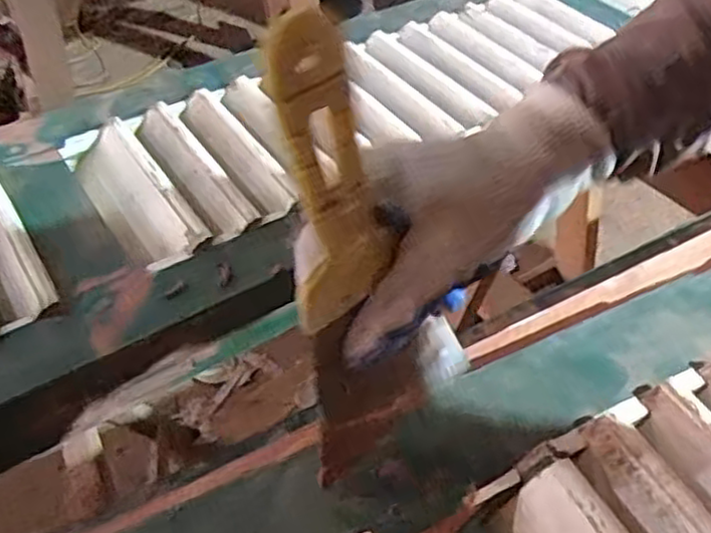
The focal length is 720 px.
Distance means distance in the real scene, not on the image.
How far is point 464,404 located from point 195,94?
388 millimetres

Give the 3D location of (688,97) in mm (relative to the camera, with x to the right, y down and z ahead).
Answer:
(150, -76, 327)

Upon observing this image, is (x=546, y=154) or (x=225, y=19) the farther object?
(x=225, y=19)

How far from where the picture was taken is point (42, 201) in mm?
540

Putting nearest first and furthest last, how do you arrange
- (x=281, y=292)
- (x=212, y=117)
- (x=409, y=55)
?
1. (x=281, y=292)
2. (x=212, y=117)
3. (x=409, y=55)

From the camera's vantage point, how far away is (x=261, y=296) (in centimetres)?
50.6

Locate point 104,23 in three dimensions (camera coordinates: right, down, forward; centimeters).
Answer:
(-68.4, -66.4, 196.2)

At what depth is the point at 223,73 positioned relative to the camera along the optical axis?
2.184 ft

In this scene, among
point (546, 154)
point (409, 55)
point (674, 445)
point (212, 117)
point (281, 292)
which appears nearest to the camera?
point (546, 154)

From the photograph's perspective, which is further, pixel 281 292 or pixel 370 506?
pixel 281 292

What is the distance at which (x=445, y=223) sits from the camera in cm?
30.0

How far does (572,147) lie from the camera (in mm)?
312

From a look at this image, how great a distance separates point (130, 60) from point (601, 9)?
5.028 feet

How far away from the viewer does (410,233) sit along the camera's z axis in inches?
11.92

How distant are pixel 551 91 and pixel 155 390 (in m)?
0.346

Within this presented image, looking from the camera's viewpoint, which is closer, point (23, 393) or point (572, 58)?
point (572, 58)

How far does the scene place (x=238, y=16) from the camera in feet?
7.022

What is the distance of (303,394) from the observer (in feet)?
4.285

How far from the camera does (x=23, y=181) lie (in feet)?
1.811

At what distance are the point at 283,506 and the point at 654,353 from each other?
0.712 ft

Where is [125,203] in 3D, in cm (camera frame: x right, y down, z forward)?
(-17.5, -4.8, 54.7)

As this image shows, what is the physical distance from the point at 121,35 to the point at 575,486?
1.949 metres

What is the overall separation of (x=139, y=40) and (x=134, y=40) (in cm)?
1.7
